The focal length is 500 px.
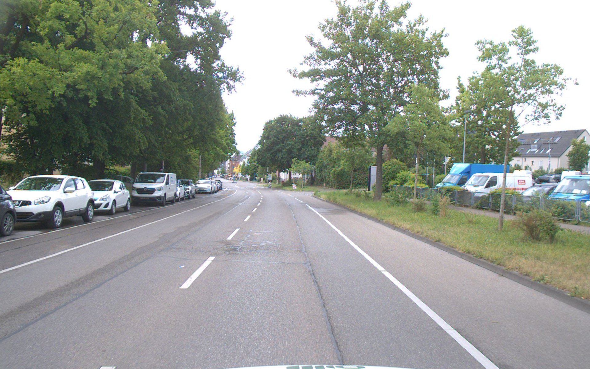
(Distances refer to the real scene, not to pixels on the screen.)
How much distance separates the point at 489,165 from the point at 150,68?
30.3m

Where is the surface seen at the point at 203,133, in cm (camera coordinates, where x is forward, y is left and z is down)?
(4918, 958, -452)

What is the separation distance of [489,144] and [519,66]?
3635cm

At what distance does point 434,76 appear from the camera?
29.1m

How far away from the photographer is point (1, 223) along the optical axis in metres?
12.6

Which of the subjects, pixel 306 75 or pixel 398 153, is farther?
pixel 306 75

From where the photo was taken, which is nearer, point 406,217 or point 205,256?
point 205,256

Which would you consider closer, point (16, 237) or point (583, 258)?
point (583, 258)

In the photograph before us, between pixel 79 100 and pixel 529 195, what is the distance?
22.6 m

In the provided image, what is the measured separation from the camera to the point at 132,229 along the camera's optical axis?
15.6 metres

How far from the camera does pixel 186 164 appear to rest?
2379 inches

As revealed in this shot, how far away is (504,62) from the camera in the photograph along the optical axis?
42.7ft

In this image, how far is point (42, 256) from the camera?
10.0 meters

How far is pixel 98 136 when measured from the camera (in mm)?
27745

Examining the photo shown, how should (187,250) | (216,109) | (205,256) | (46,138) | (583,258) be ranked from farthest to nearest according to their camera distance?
(216,109) → (46,138) → (187,250) → (205,256) → (583,258)

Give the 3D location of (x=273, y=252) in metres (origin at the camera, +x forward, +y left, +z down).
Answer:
(11.06, 0.58, 1.50)

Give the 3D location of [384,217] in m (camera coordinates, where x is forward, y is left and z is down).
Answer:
(19.63, -3.37, 1.35)

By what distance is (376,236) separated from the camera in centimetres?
1473

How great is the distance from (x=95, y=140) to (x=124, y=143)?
3.51m

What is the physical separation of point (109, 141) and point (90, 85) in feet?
33.1

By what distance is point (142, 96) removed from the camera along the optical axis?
110 feet

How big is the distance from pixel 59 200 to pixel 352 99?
17220 millimetres

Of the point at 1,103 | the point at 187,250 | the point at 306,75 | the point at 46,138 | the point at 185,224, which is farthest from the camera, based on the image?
the point at 306,75
